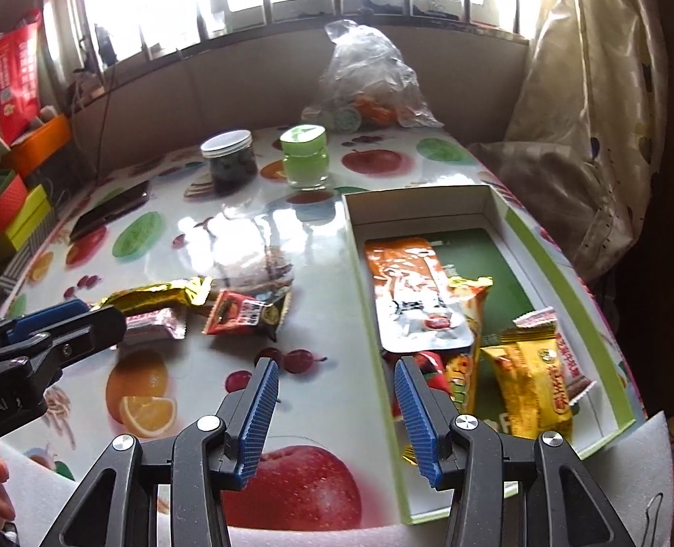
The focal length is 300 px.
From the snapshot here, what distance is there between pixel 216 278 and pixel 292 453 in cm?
16.6

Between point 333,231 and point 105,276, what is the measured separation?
26.9cm

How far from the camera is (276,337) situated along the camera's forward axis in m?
0.205

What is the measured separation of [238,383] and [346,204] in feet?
0.533

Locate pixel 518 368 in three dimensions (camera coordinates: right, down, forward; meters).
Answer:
(0.097, 0.049, 0.133)

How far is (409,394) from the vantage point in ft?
0.312

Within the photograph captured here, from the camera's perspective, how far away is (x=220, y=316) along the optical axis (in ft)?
0.686

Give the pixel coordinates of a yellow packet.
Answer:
(531, 384)

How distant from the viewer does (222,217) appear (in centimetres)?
32.1

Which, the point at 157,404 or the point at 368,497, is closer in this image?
the point at 368,497

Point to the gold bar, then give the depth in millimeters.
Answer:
[155, 293], 216 millimeters

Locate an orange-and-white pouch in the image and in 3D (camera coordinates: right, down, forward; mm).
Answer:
[413, 295], at (50, 14, 189)

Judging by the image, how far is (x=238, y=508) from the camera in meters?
0.124

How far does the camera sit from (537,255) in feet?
0.658

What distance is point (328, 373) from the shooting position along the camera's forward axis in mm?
183

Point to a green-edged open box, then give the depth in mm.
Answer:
[504, 268], 227 mm

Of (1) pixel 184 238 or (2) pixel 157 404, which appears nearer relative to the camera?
(2) pixel 157 404

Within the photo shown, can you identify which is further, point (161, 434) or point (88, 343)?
point (161, 434)

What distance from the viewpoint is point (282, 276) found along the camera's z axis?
9.72 inches

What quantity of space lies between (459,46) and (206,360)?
2.349ft

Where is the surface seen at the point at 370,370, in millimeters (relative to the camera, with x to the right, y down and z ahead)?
(22, 61, 182)
